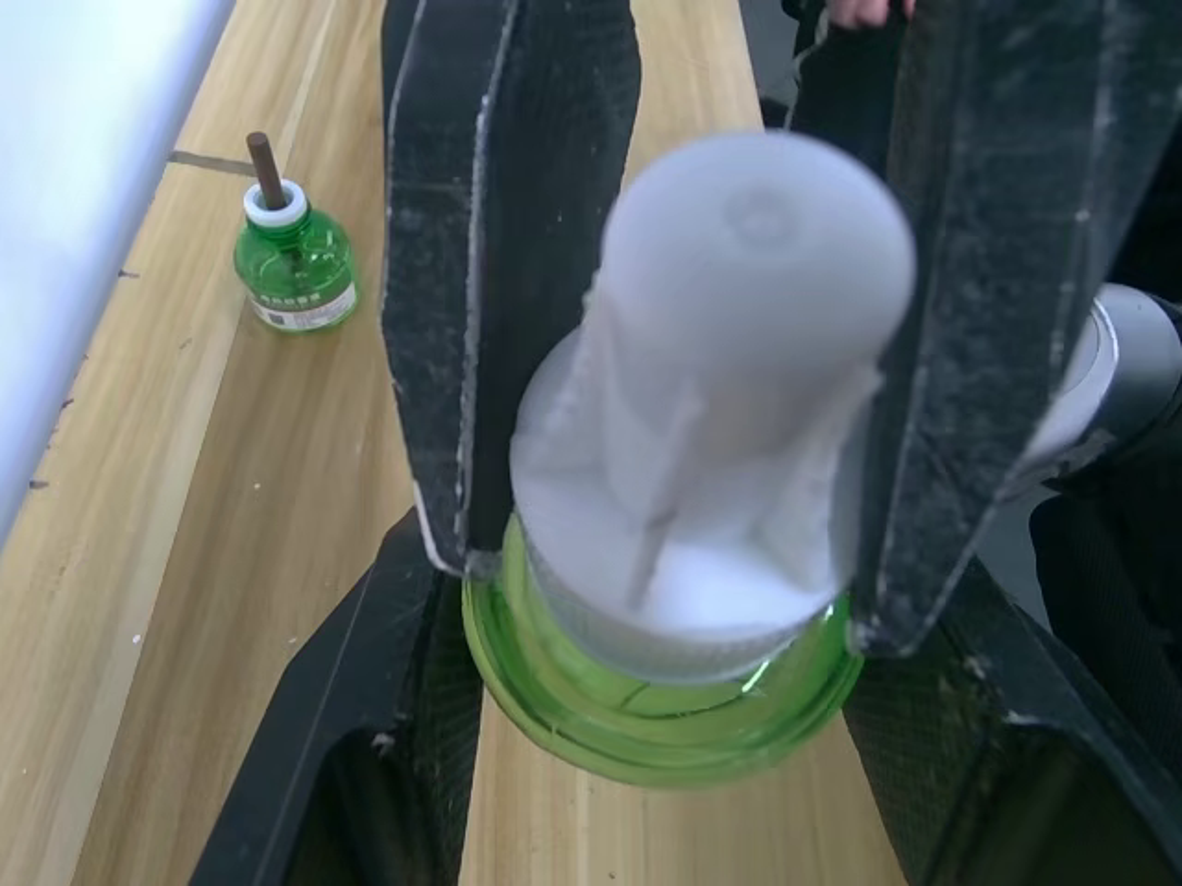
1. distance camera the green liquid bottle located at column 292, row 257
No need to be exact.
The camera is 11 inches from the green liquid bottle located at column 292, row 257.
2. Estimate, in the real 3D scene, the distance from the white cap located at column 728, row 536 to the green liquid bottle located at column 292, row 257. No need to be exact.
About 10 inches apart.
